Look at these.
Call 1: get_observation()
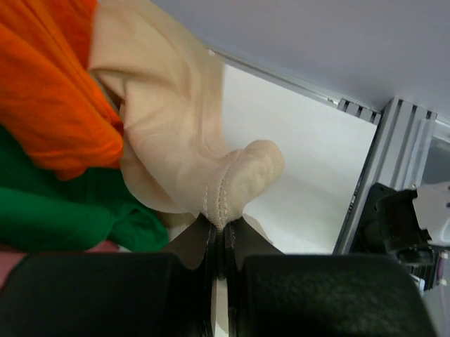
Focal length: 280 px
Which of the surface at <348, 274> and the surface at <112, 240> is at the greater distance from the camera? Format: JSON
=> {"estimate": "surface at <112, 240>"}
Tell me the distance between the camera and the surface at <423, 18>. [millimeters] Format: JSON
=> {"estimate_mm": 429}
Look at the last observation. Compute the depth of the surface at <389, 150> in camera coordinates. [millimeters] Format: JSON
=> {"estimate_mm": 510}
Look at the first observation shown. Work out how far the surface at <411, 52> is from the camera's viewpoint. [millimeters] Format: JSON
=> {"estimate_mm": 477}
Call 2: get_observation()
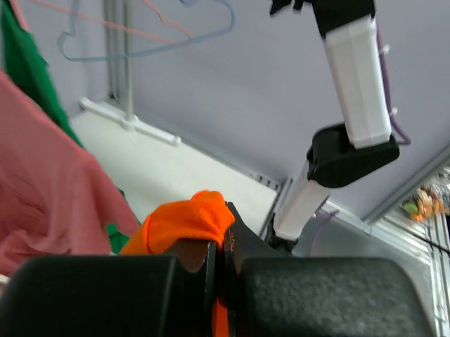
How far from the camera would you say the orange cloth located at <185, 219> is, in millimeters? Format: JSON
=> {"estimate_mm": 105}
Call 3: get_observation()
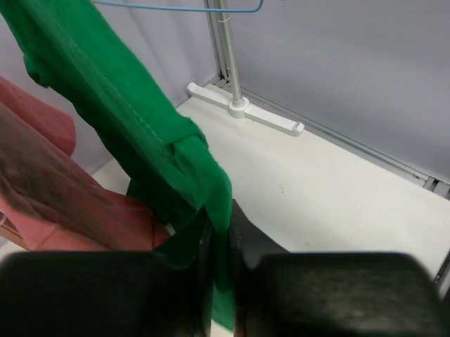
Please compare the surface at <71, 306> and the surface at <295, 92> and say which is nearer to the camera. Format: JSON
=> {"estimate": "surface at <71, 306>"}
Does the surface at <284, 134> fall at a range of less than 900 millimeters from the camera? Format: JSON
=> {"estimate": true}
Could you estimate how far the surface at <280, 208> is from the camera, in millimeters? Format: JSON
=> {"estimate_mm": 566}
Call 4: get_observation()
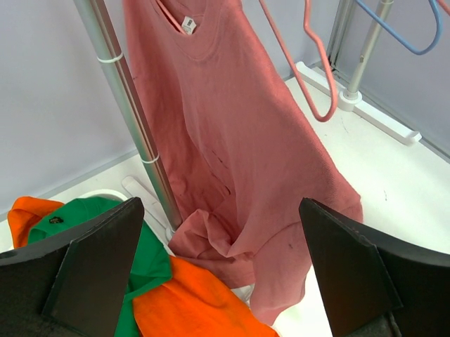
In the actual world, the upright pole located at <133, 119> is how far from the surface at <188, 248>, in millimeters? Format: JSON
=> {"estimate_mm": 271}
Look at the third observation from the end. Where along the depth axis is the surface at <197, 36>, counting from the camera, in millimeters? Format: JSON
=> {"estimate_mm": 778}
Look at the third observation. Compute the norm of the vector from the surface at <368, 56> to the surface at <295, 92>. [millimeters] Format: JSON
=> {"estimate_mm": 221}
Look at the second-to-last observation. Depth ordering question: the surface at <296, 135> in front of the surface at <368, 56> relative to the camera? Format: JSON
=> {"estimate": false}
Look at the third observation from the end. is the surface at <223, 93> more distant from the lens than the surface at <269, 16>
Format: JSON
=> {"estimate": true}
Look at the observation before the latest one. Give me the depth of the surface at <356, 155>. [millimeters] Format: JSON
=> {"estimate_mm": 613}
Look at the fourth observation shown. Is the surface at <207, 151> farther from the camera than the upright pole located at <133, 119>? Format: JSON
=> {"estimate": true}
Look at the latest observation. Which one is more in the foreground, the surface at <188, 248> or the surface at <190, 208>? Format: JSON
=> {"estimate": "surface at <188, 248>"}
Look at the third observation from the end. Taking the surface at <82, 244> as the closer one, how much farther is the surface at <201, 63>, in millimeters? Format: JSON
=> {"estimate_mm": 406}
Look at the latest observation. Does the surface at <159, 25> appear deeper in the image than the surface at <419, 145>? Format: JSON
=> {"estimate": false}
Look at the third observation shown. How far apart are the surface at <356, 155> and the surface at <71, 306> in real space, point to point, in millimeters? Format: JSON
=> {"estimate_mm": 661}
